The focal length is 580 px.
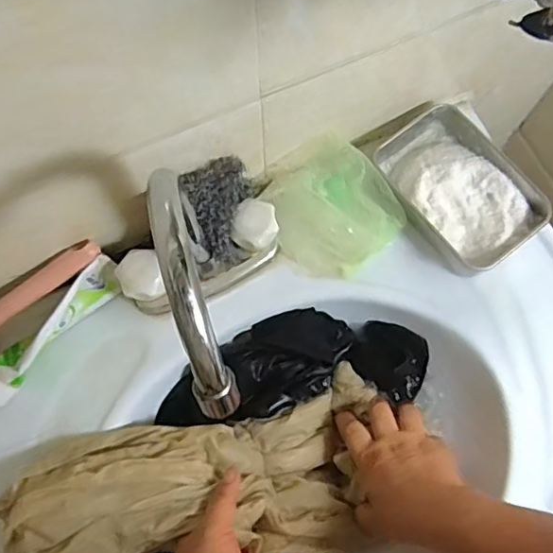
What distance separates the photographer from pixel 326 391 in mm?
545

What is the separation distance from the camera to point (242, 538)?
1.449ft

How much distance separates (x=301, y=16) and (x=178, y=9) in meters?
0.086

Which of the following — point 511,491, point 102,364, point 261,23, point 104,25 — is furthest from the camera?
point 102,364

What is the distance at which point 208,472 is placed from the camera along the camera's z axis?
18.44 inches

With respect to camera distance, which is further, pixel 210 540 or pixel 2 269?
pixel 2 269

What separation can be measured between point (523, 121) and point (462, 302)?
0.334 meters

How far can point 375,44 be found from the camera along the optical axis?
1.370 feet

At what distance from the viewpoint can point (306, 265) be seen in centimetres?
52.9

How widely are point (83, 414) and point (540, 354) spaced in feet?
1.336

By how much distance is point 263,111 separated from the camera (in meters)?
0.433

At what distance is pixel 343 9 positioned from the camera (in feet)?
1.196

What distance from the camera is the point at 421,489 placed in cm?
43.6

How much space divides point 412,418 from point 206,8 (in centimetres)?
37.3

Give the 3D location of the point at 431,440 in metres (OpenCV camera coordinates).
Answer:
(0.133, 0.141, 0.492)

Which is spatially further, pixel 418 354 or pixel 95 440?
pixel 418 354

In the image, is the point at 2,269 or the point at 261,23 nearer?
the point at 261,23

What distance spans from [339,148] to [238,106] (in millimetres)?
148

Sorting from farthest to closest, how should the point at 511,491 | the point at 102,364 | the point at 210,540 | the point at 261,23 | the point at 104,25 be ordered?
the point at 102,364 → the point at 511,491 → the point at 210,540 → the point at 261,23 → the point at 104,25

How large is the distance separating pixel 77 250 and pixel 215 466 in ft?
0.685

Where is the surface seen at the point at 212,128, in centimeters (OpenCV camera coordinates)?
(-4.6, -10.7, 42.0)

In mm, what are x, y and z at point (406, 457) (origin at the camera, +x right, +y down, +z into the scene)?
(108, 150, 477)

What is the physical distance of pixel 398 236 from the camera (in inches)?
21.09
